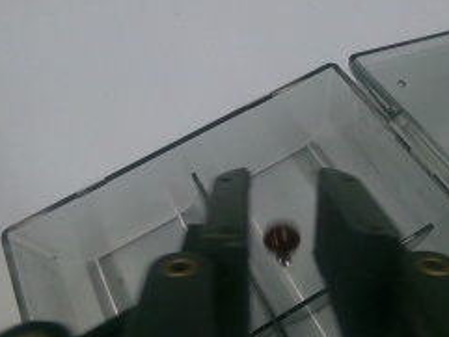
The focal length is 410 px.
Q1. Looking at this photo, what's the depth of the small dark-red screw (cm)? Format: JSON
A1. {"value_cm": 15.4}

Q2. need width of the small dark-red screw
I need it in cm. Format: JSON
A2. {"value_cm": 1.2}

